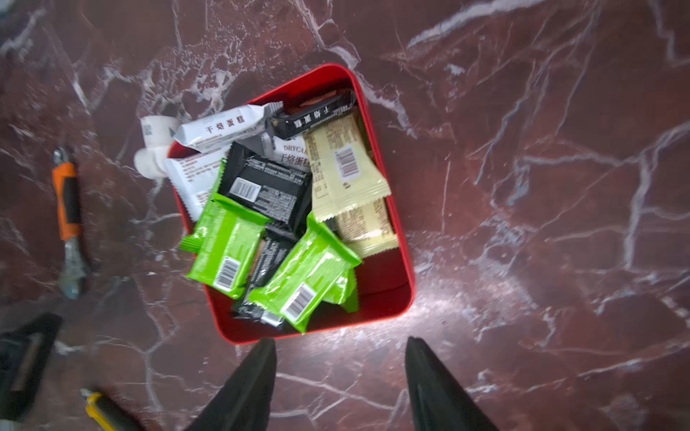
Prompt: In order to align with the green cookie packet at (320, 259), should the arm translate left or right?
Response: left

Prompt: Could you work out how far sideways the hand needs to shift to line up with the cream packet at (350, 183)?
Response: right 7 mm

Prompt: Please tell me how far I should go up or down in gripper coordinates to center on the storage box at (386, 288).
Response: down 81 mm

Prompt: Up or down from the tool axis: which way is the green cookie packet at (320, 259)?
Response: down

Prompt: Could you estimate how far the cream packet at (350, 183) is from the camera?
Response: about 172 mm

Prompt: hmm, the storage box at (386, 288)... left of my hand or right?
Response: right

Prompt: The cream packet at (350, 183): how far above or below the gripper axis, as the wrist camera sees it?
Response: up 28 mm

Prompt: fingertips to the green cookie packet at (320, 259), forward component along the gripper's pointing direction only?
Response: about 90 mm

